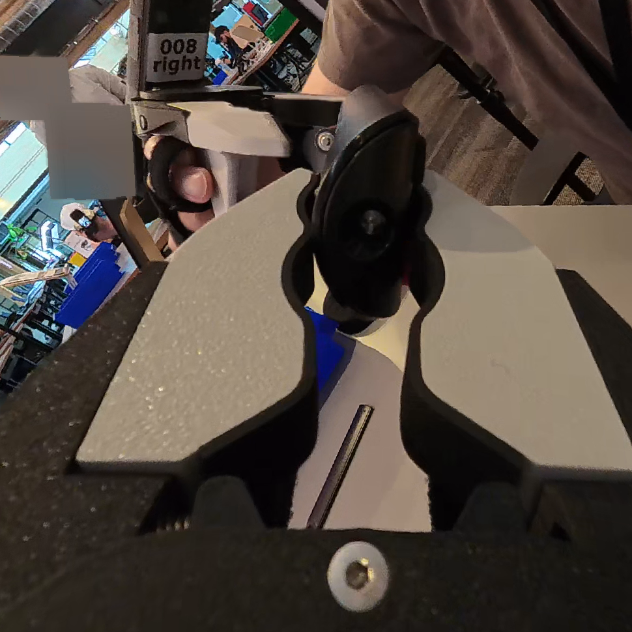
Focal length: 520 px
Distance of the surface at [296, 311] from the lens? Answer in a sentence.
From the viewpoint of this photo, the surface at [296, 311] is 0.088 metres away.
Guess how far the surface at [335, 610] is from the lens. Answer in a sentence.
In this image, the depth of the surface at [335, 610] is roughly 0.054 metres.
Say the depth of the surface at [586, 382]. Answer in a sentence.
The camera's distance to the surface at [586, 382] comes out to 0.074 metres.
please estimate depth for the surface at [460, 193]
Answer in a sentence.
The distance between the lens and the surface at [460, 193] is 0.110 metres.
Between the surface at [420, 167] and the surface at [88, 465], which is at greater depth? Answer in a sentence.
Of the surface at [420, 167] and the surface at [88, 465], the one farther from the camera is the surface at [420, 167].
